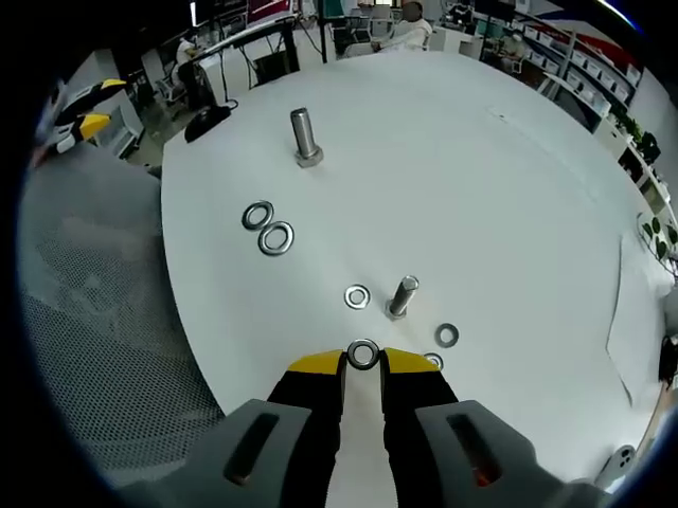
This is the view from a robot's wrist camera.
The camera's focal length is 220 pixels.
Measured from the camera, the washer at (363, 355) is 120 millimeters away.
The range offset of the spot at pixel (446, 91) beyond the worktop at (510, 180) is 128 millimeters.
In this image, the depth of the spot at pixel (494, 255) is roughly 179 millimeters.
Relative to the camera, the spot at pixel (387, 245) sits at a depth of 189 millimeters.
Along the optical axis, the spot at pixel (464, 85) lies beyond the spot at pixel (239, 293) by 212 millimeters.
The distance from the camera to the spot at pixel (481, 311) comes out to 157 millimeters.
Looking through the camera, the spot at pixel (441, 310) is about 161 millimeters away.
